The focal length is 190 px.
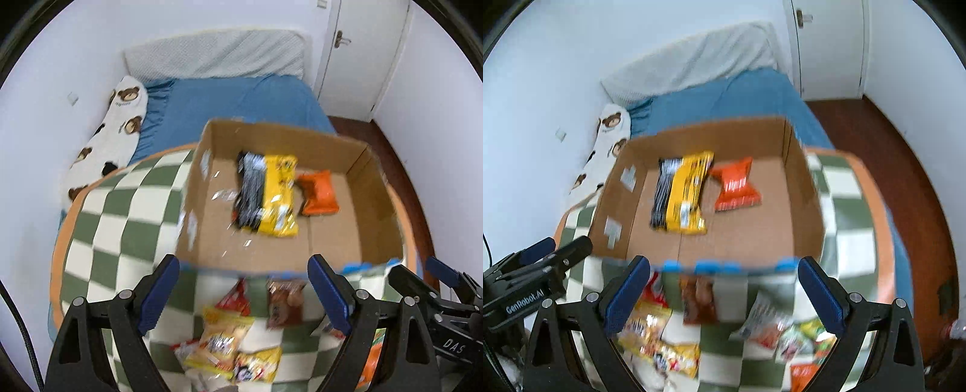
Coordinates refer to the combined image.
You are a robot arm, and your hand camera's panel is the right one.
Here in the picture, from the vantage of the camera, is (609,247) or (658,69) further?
(658,69)

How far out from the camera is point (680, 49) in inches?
42.27

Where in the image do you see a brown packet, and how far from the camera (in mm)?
[699, 298], 282 mm

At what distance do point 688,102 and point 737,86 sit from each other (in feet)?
1.214

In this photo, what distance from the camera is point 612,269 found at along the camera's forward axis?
32.4 cm

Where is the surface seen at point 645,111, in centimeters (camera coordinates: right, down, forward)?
(-63.0, -76.2, 130.3)

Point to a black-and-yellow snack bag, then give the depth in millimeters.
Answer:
(682, 196), 326 millimeters

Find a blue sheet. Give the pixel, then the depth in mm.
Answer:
[740,96], 1070 mm

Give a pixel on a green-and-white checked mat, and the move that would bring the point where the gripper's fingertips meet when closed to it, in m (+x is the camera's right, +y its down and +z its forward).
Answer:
[844, 211], offset (0.219, -0.023, 0.157)

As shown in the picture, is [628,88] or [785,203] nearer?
[785,203]

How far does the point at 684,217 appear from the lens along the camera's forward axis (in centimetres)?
31.7

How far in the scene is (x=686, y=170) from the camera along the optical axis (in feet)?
1.167

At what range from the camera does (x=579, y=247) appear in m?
0.117

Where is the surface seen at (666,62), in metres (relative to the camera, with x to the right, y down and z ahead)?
(-0.452, -1.154, 1.147)

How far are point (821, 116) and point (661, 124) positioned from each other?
136.7 centimetres

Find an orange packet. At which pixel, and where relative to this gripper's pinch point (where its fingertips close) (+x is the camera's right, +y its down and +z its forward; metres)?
[736, 187], offset (0.024, -0.067, 0.202)

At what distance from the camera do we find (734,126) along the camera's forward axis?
1.061 ft

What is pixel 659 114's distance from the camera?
120.6 centimetres

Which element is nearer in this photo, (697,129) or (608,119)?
(697,129)

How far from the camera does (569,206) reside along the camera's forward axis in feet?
2.790

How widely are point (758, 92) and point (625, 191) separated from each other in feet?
3.560

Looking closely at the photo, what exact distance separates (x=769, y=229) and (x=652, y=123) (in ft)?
4.000

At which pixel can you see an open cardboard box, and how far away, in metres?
(803, 193), 0.268 metres
